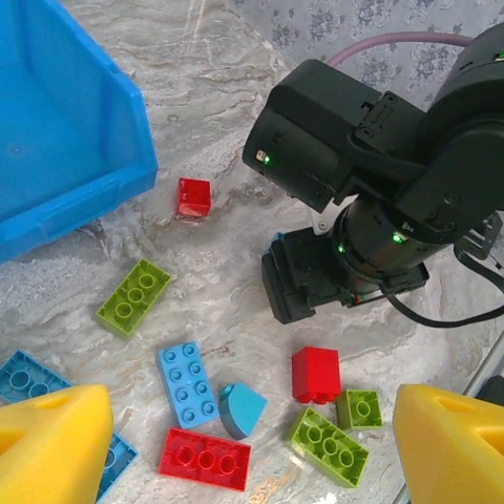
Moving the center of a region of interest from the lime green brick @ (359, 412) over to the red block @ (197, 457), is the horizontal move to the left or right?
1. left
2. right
1
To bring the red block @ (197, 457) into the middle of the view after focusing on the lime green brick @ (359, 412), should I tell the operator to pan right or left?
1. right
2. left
2
